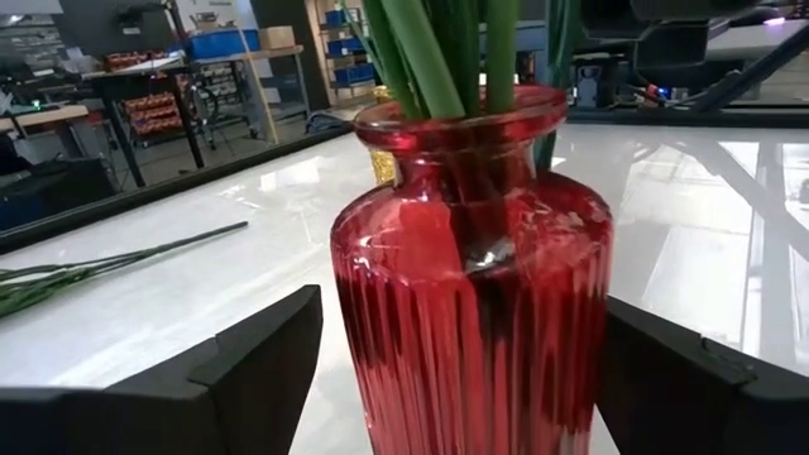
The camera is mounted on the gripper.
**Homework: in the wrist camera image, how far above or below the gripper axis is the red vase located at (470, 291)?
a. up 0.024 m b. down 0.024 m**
a

